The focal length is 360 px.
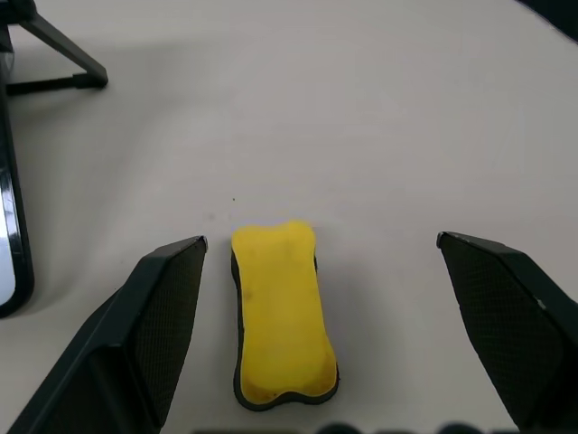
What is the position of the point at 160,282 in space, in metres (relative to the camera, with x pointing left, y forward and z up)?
(0.024, 0.070, -0.013)

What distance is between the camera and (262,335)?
0.124 m

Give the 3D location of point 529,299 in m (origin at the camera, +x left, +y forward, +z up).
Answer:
(-0.046, 0.066, -0.016)

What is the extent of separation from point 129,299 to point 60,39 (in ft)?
0.558

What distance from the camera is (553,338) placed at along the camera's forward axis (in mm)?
60

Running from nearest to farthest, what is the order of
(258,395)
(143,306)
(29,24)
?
1. (143,306)
2. (258,395)
3. (29,24)

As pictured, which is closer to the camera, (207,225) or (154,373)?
(154,373)

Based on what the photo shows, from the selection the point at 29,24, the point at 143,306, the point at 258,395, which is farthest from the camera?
the point at 29,24

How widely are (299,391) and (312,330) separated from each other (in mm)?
20

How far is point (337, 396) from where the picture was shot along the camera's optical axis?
132mm

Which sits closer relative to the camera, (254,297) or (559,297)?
(559,297)

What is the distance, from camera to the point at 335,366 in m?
0.120

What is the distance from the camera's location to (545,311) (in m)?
0.063

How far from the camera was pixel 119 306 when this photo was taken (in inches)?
2.51

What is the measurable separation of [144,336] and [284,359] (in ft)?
0.223

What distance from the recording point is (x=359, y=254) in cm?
16.1

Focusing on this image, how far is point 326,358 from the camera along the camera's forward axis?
120 mm

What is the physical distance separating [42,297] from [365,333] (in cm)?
13.1

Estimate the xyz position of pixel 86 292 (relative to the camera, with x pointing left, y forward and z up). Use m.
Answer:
(0.081, 0.145, -0.031)

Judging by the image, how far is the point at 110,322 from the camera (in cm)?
6.1

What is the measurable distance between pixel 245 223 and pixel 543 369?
130 millimetres

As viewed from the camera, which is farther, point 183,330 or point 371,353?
point 371,353

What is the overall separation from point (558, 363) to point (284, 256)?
9.5cm
